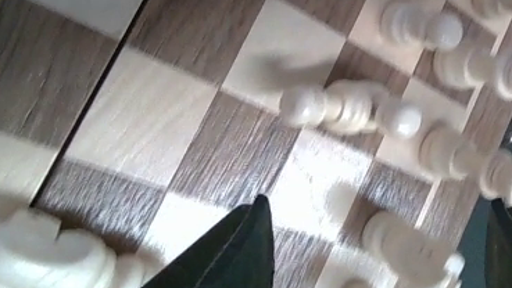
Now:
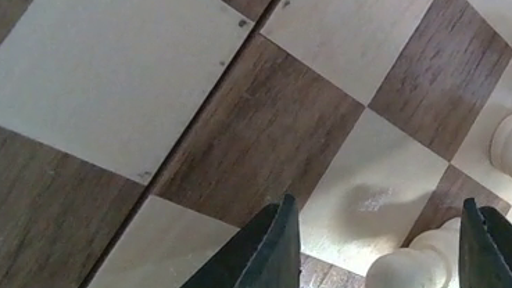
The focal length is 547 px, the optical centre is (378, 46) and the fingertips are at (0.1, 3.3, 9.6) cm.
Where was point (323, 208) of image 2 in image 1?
[248, 66]
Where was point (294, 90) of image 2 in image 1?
out of view
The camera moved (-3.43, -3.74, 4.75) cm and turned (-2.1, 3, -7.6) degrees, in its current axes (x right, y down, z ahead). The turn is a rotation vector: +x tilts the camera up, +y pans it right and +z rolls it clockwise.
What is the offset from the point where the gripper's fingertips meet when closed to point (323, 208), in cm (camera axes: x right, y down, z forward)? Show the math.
Same point in image 1: (248, 66)
Lens distortion: small
Corrected for the turn = (248, 66) rotated by (2.1, -3, 7.6) degrees = (217, 27)
Shift in y = 27 - 208 = -181 px
Pixels from centre = 27 - 46 = -19 px
Depth = (focal length * move down - pixels from centre * move ahead) / shift = (547 * (-3.74) - (-19) * 4.75) / (-181) = (-2045.78 - (-90.25)) / (-181) = -1955.53 / (-181) = 10.8 cm
Right of the camera = (x - centre x) * depth / focal length = (323 - 378) * 10.8 / 547 = -1.1 cm
Down from the camera = (y - centre y) * depth / focal length = (208 - 46) * 10.8 / 547 = 3.2 cm
Offset = (right, down, depth) - fingertips = (-1.1, 3.2, 10.8) - (0.1, 3.3, 9.6) = (-1.2, -0.1, 1.2) cm
Would closing now pinch that exact spot? maybe
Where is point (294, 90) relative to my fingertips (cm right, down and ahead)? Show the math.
Same point in image 1: out of view, so can't triangulate
Estimated depth: about 9.7 cm
Right of the camera = (x - centre x) * depth / focal length = (294 - 378) * 9.7 / 547 = -1.5 cm
Down from the camera = (y - centre y) * depth / focal length = (90 - 46) * 9.7 / 547 = 0.8 cm
Offset = (right, down, depth) - fingertips = (-1.5, 0.8, 9.7) - (0.1, 3.3, 9.6) = (-1.6, -2.5, 0.1) cm
Would closing now pinch that exact spot? no
